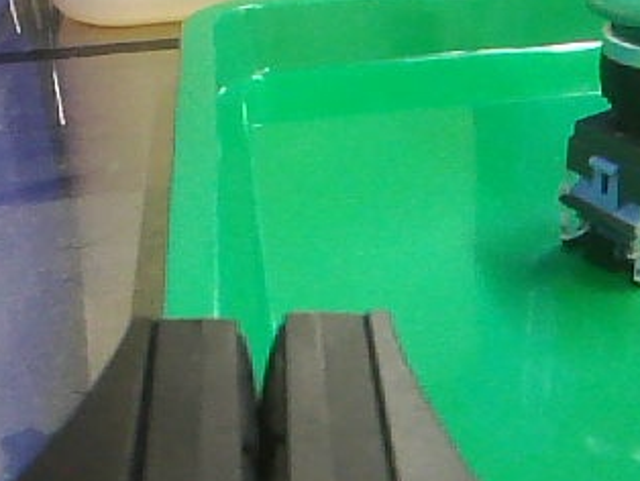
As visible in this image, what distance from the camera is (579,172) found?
0.276 m

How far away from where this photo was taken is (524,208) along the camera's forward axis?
1.030 feet

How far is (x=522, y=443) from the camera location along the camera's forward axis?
0.740ft

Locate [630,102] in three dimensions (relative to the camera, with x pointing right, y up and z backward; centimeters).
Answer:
(7.8, 3.5, -25.8)

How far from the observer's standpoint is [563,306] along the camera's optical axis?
268 mm

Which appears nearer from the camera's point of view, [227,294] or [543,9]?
[227,294]

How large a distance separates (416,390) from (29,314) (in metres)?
0.202

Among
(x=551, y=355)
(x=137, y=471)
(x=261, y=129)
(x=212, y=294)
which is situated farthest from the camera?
(x=261, y=129)

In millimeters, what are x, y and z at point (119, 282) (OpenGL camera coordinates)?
(-58, -12, -291)

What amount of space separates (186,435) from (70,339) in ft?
0.615

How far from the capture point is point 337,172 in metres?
0.341

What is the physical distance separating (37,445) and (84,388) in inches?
0.82

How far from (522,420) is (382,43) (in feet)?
0.753

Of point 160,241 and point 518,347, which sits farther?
point 160,241

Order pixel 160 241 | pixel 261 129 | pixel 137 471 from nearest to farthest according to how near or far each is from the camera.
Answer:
pixel 137 471
pixel 160 241
pixel 261 129

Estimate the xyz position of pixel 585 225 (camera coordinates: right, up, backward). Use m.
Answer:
(0.073, 0.005, -0.285)

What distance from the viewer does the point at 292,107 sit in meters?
0.389

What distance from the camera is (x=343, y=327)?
107mm

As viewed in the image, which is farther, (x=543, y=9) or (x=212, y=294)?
(x=543, y=9)

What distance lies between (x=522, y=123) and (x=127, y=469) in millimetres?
306

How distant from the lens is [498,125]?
0.369m

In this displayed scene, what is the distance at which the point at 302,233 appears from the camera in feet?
0.999

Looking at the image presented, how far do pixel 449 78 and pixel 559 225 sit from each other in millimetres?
121
